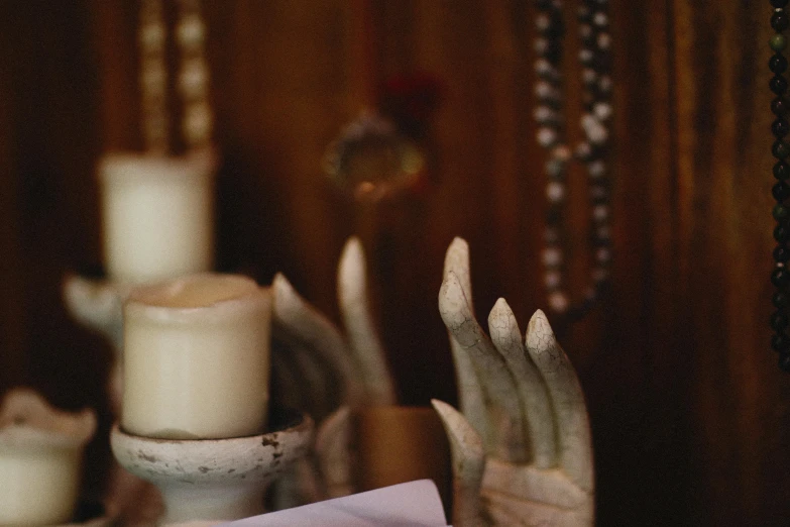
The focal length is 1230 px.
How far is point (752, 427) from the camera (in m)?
0.613
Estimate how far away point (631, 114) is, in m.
0.653
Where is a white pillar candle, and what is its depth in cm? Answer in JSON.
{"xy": [196, 357], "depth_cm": 57.9}
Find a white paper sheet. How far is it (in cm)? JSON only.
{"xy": [362, 510], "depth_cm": 55.6}
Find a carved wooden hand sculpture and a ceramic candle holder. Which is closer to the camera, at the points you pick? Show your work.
Carved wooden hand sculpture: at (329, 369), depth ≈ 67.0 cm
Ceramic candle holder: at (215, 468), depth ≈ 56.4 cm
Depths: 56.4 < 67.0
Answer: ceramic candle holder
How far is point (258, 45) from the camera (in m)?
0.844
